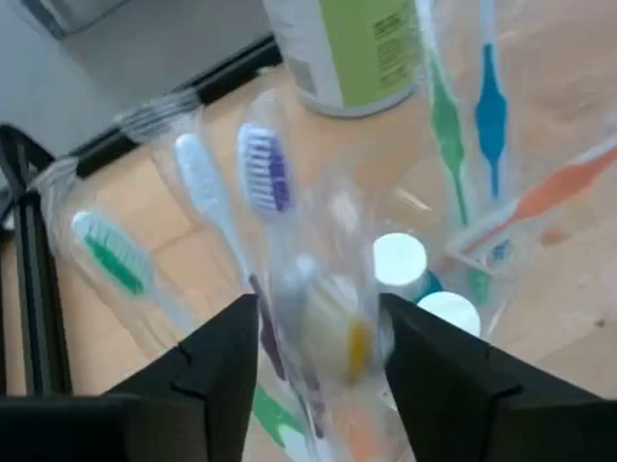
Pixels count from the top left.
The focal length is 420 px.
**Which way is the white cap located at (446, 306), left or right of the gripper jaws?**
Right

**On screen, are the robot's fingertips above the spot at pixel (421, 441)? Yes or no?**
Yes

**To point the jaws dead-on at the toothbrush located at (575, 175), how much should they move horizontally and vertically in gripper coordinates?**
Right by 9.2 centimeters, up by 2.6 centimeters

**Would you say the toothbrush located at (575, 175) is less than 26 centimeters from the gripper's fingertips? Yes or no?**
Yes

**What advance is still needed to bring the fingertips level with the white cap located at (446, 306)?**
~3.3 centimeters

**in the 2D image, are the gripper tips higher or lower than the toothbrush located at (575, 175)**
Lower

